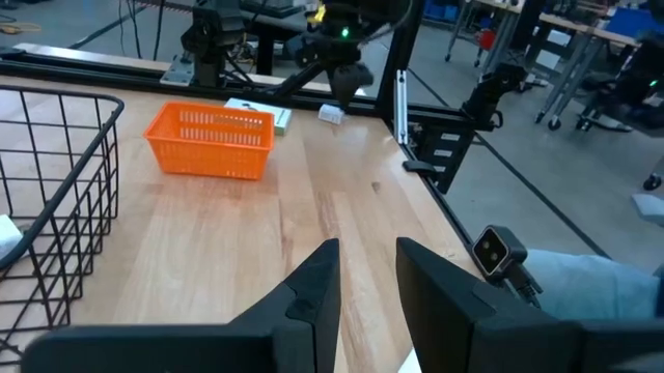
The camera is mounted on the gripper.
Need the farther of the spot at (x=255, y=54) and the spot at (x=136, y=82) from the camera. the spot at (x=255, y=54)
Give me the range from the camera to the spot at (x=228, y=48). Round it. 0.61 m
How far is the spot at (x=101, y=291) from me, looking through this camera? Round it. 0.28 m
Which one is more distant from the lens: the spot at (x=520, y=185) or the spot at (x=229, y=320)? the spot at (x=520, y=185)
